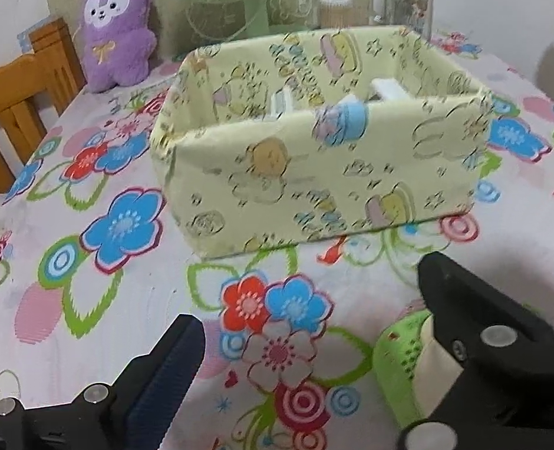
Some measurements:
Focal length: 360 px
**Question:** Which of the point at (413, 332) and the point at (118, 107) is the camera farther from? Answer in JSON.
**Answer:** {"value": "point at (118, 107)"}

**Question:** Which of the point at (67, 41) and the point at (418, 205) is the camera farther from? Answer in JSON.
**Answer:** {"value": "point at (67, 41)"}

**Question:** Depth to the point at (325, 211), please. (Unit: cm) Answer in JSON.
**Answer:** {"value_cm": 21.6}

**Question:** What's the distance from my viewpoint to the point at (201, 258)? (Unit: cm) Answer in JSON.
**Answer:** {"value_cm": 24.3}

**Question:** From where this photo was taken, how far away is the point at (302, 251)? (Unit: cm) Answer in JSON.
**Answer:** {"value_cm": 23.9}

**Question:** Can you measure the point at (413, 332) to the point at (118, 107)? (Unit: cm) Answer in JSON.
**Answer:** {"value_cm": 47.2}

